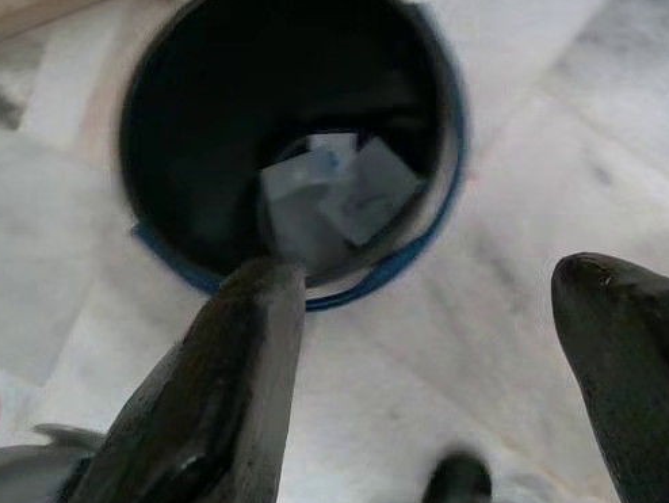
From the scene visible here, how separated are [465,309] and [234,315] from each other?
615 mm

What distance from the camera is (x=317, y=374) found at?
68.2 centimetres

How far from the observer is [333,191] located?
70.2cm

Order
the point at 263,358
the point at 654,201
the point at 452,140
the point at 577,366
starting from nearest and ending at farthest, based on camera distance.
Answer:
1. the point at 263,358
2. the point at 577,366
3. the point at 452,140
4. the point at 654,201

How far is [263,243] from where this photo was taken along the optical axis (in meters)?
0.713

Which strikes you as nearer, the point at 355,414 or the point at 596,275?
the point at 596,275

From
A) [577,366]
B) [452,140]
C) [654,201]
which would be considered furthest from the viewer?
[654,201]

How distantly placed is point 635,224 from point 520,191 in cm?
13.8

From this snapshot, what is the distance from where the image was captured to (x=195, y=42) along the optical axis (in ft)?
1.664

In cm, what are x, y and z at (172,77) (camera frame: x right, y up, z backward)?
(-15.1, 16.2, -51.2)

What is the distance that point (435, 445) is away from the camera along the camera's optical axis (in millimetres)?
640

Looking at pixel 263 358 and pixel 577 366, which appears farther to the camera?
pixel 577 366

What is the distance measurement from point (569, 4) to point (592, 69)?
0.098 meters

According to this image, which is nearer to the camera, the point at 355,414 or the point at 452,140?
the point at 452,140

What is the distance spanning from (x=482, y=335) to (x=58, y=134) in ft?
2.249

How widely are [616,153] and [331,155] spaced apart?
1.162 feet

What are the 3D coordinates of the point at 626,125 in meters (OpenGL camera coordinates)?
(0.361, 0.155, -0.664)

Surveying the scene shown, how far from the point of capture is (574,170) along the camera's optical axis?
66.6cm

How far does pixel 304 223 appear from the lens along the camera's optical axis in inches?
27.75

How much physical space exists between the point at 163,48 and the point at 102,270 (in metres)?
0.397

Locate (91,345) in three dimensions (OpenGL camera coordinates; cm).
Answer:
(-33.0, -12.7, -76.2)

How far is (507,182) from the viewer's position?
2.223 ft

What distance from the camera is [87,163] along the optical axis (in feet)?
2.702
